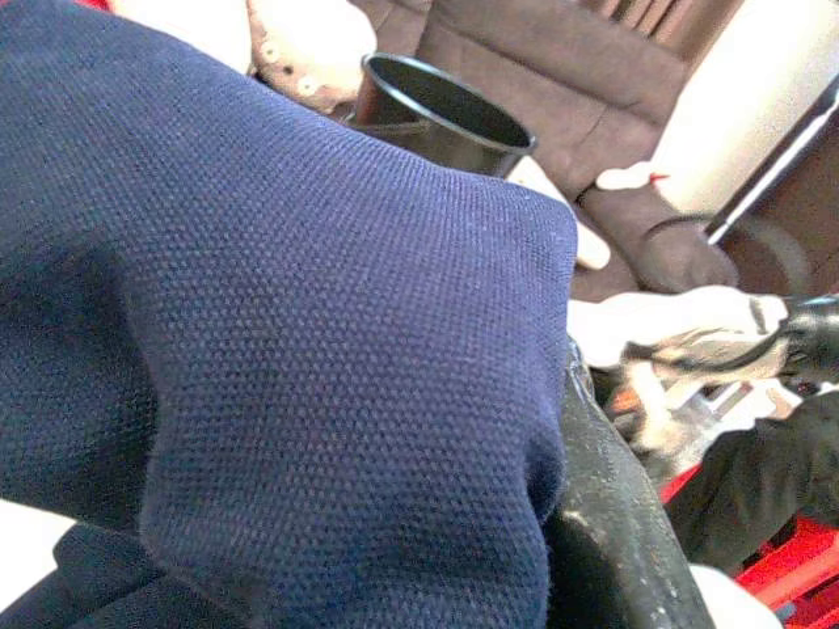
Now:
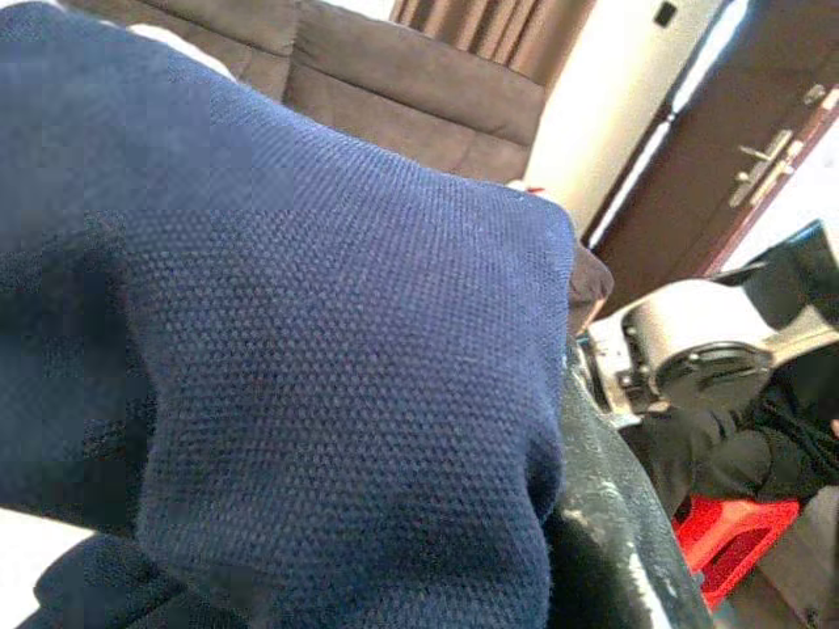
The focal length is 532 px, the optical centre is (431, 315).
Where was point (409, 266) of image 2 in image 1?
moved
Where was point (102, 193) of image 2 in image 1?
moved
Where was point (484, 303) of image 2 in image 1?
moved
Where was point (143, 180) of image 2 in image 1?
moved
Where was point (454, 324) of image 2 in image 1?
moved
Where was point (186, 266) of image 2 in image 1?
moved
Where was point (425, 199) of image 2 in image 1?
moved
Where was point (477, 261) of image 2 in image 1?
moved
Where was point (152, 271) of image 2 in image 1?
moved
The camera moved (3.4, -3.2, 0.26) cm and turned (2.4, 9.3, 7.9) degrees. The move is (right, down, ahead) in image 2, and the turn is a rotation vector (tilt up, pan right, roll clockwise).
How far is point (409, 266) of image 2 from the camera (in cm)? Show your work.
In image 1: it moved, so can't triangulate
Depth ≈ 5.8 cm
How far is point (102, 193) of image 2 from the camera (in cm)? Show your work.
In image 1: it moved, so can't triangulate
Depth ≈ 5.7 cm
